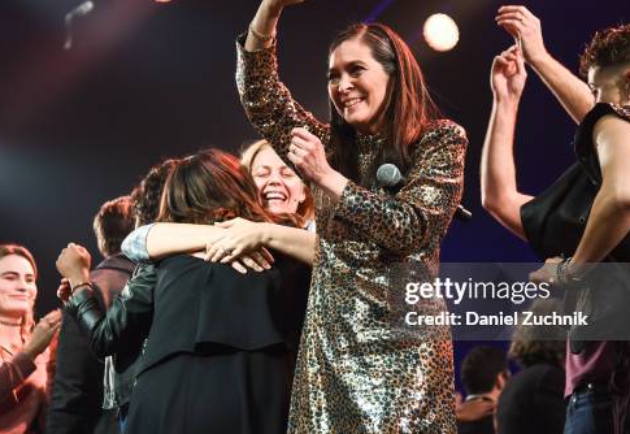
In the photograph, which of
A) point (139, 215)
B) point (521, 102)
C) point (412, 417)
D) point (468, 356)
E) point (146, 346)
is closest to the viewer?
point (412, 417)

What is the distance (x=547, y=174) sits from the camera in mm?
7032

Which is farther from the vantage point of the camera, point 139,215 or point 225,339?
point 139,215

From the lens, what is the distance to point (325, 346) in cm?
221

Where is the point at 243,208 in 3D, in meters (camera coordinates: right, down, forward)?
(-0.20, -0.02, 2.77)

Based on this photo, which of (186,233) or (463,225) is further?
(463,225)

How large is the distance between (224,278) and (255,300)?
11 centimetres

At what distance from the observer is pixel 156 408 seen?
8.23 ft

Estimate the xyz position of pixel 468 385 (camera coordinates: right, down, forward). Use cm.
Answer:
(75, 82, 494)

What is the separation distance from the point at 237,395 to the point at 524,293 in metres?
1.05

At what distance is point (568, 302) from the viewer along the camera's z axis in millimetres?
2601

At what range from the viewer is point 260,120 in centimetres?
261

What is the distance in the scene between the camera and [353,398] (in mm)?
2141

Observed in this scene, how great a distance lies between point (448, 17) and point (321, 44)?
1169 mm

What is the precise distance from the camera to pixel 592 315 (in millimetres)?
2464

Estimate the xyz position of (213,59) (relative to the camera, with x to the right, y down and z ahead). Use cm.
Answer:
(-77, -119, 764)

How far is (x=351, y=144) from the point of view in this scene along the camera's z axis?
8.27 feet

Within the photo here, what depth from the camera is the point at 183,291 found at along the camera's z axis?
102 inches

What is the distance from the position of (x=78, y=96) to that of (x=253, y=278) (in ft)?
17.7

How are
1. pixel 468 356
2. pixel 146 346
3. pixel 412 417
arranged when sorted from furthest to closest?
pixel 468 356, pixel 146 346, pixel 412 417

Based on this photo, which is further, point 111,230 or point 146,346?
point 111,230

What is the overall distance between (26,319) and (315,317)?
2359 millimetres

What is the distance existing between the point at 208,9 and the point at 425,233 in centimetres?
568
